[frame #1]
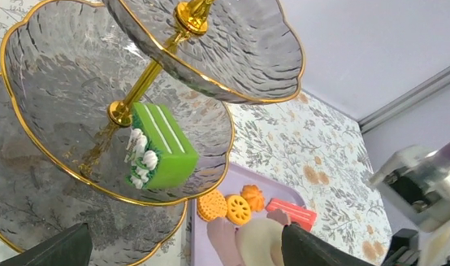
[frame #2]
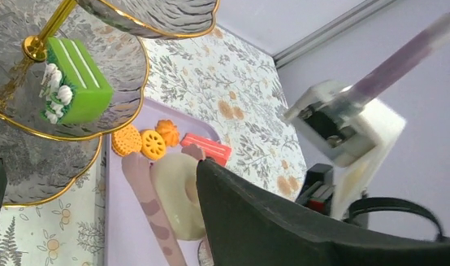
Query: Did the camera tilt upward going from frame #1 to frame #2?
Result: no
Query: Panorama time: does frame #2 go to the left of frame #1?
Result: no
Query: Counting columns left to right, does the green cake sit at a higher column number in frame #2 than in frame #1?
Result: no
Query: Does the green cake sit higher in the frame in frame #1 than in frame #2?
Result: no
